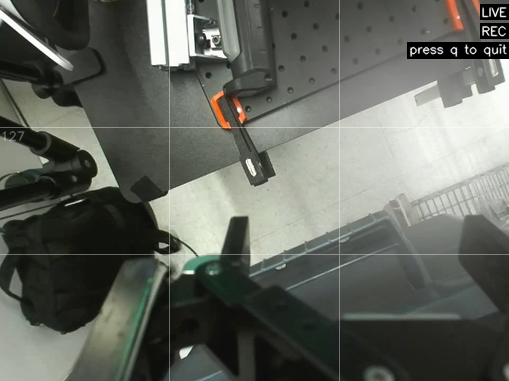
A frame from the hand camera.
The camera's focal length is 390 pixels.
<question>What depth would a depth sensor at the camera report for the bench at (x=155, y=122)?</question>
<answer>~457 mm</answer>
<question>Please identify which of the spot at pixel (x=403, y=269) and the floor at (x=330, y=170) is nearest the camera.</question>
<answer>the spot at pixel (x=403, y=269)</answer>
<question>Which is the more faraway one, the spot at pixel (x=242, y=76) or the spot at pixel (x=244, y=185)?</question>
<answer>the spot at pixel (x=244, y=185)</answer>
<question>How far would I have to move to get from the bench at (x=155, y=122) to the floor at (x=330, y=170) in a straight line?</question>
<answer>~773 mm</answer>
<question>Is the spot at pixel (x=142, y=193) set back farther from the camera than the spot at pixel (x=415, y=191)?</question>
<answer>no</answer>
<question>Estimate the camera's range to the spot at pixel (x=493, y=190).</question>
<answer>~1040 mm</answer>
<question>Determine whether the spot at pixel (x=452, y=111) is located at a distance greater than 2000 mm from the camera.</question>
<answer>no</answer>
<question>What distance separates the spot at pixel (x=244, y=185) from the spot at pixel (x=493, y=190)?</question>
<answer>~723 mm</answer>
